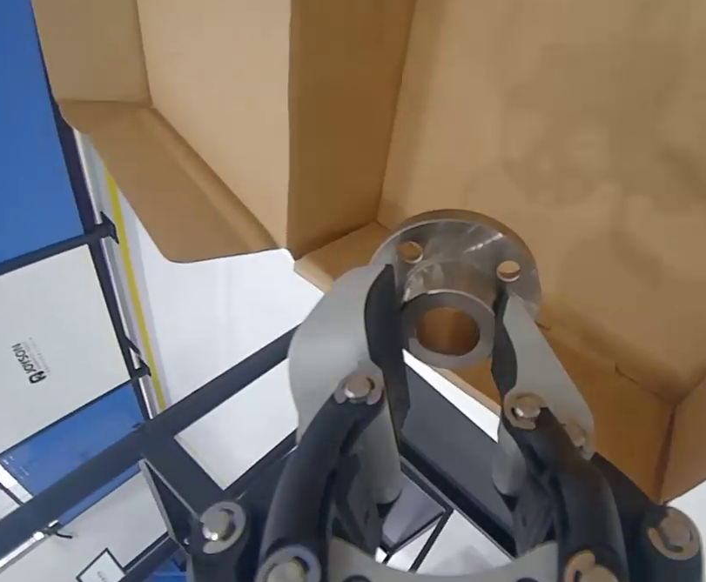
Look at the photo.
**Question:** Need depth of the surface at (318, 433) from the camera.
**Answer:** 84 mm

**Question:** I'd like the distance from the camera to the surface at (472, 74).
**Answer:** 182 mm

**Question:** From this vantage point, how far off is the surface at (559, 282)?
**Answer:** 196 mm

